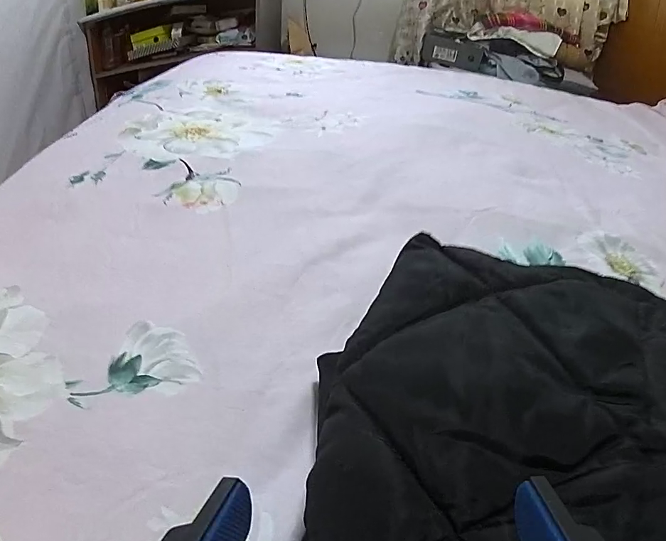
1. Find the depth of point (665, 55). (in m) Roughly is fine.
1.13m.
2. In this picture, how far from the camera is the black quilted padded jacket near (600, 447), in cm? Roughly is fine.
13cm.
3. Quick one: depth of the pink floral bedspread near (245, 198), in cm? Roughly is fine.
41cm.
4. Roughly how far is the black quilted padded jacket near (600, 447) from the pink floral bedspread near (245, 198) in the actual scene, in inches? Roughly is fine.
14in.
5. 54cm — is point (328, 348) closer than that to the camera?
Yes.
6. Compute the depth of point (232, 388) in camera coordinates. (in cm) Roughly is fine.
24cm.
